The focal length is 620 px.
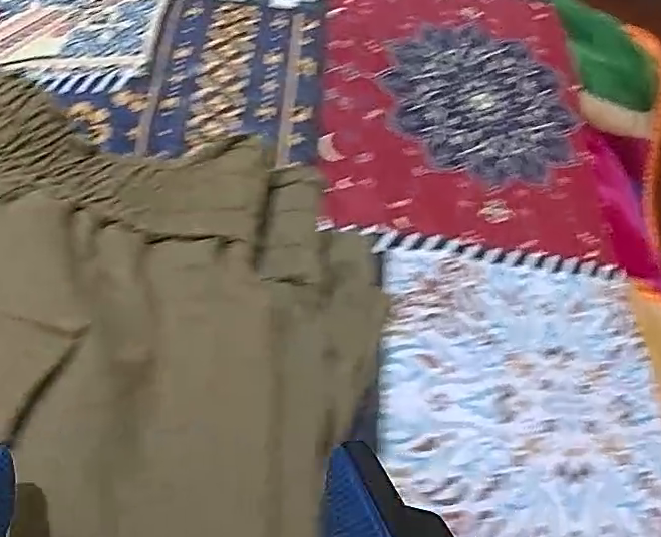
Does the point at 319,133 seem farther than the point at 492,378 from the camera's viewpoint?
Yes

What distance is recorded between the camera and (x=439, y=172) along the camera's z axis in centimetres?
31.5

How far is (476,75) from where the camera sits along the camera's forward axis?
350mm

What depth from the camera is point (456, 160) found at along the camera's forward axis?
32.2 cm

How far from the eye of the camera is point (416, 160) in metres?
0.32

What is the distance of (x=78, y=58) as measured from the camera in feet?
1.05

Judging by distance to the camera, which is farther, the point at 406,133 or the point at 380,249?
the point at 406,133

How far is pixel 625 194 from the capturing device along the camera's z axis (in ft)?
1.20

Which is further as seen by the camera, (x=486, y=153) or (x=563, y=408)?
(x=486, y=153)

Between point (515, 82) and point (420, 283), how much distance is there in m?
0.16

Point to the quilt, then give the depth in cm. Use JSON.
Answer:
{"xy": [519, 362], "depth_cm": 24.4}

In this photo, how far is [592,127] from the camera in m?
0.37

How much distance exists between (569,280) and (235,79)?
19.7 cm

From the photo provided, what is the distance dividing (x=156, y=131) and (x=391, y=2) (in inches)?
7.20

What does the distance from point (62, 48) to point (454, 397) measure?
28.4cm

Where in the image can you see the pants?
(37, 322)

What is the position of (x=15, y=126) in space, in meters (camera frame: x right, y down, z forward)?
(-0.121, -0.058, 0.217)

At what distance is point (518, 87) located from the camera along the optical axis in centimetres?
35.0

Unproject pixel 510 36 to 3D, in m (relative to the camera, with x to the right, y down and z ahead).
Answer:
(0.122, -0.146, 0.369)
